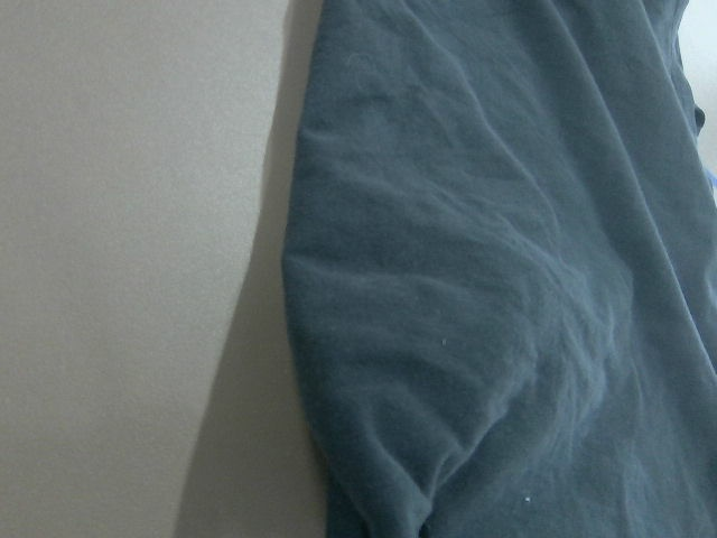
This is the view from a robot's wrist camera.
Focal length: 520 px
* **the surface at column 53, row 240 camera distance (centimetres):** 13.8
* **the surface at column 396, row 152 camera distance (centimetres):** 20.2
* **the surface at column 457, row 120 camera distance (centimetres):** 22.5
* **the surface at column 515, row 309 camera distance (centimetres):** 20.2
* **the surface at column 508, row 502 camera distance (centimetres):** 20.4
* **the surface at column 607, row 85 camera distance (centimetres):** 30.7
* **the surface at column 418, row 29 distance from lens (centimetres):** 22.5
